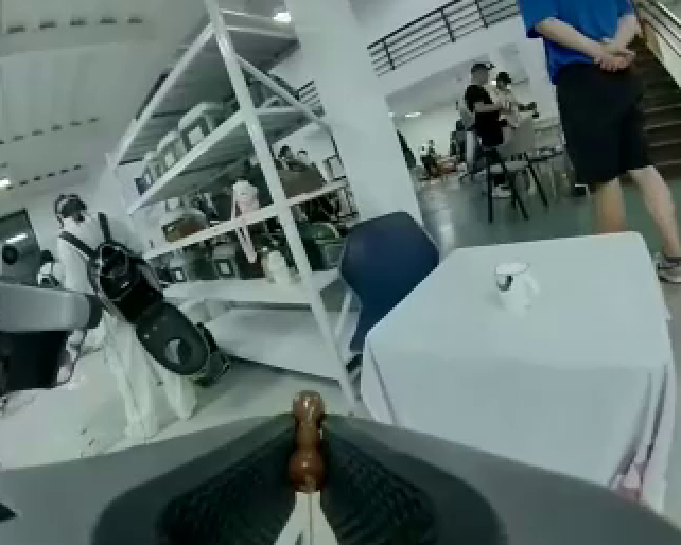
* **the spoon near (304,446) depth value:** 0.10 m
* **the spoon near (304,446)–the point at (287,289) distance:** 1.56 m
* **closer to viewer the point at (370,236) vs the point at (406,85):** The point at (370,236)
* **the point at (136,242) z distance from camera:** 1.70 m
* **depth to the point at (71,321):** 0.18 m
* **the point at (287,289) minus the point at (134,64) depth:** -0.92 m
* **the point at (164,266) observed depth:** 2.88 m
